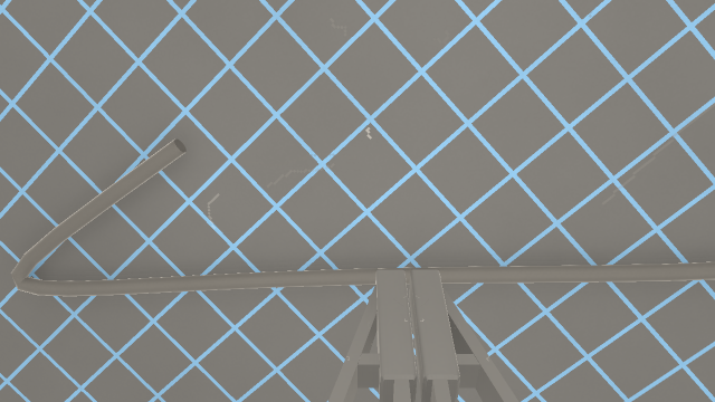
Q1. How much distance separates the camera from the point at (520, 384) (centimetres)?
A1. 17.1 centimetres

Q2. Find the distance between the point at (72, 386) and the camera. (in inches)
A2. 7.4 inches

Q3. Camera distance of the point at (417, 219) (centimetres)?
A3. 16.2 centimetres

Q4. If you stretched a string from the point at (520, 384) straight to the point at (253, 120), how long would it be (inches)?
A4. 4.5 inches

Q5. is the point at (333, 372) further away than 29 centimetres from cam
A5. No

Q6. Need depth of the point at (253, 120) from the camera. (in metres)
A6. 0.161 metres

